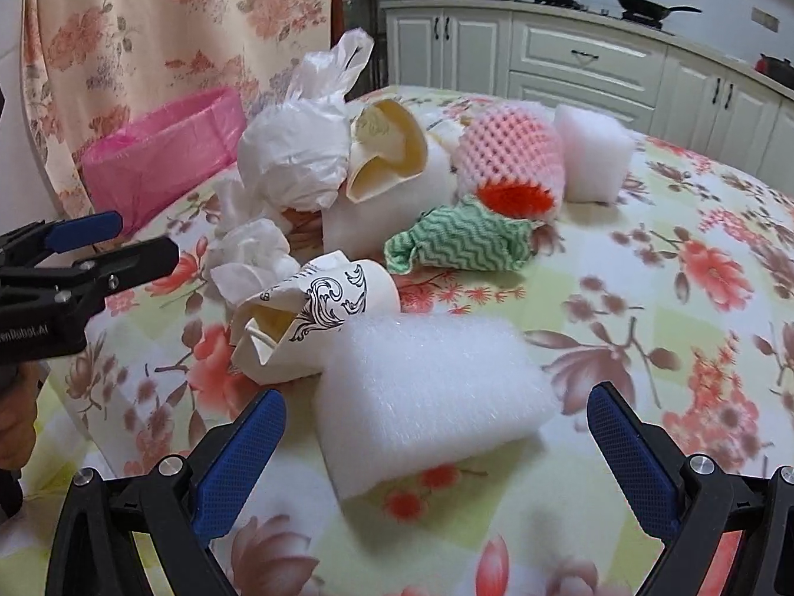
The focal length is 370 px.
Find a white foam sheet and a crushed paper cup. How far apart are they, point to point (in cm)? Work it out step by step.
White foam sheet: at (430, 400), depth: about 11.5 cm
Crushed paper cup: at (312, 314), depth: about 12.9 cm
Offset in the image plane: about 5.1 cm
Depth offset = 12.9 - 11.5 = 1.4 cm
Total distance = sqrt(offset in the image plane^2 + depth offset^2) = sqrt(5.1^2 + 1.4^2) = 5.3 cm
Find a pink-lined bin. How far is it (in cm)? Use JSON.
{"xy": [164, 152], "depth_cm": 28.6}
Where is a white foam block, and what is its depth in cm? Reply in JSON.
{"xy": [592, 152], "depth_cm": 25.0}
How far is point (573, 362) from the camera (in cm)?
17.7
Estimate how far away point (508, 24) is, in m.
1.38
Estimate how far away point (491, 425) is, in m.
0.12
